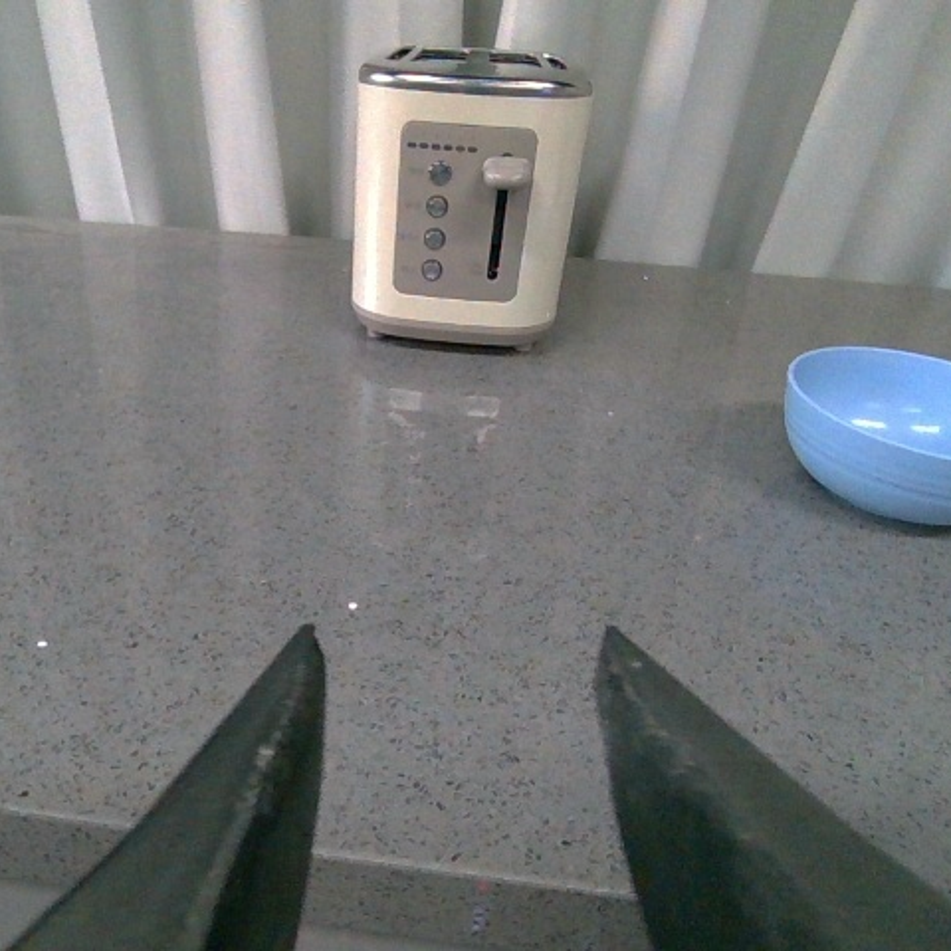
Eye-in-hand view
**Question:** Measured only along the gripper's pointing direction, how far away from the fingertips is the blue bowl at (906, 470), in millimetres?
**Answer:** 236 millimetres.

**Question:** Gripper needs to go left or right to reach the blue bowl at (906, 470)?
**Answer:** Right.

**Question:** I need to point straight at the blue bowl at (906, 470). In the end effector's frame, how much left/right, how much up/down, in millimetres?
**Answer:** Right by 234 millimetres, down by 103 millimetres.

